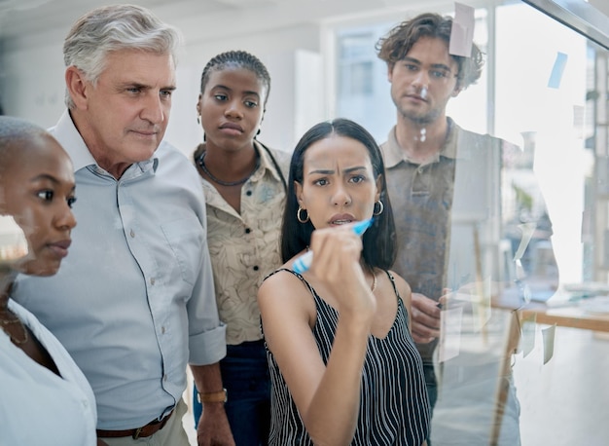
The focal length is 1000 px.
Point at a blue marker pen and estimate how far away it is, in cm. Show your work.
Pixel: (308, 255)
Endpoints: (292, 270), (373, 219)
Span in pixels = sqrt((373 - 292)^2 + (270 - 219)^2) = 96 px
True span ≈ 12.7 cm
Depth = focal length * true span / span in pixels = 1000 * 12.7 / 96 = 132.3 cm
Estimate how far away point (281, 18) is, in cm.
170.1
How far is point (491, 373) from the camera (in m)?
1.989
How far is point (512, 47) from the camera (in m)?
1.947
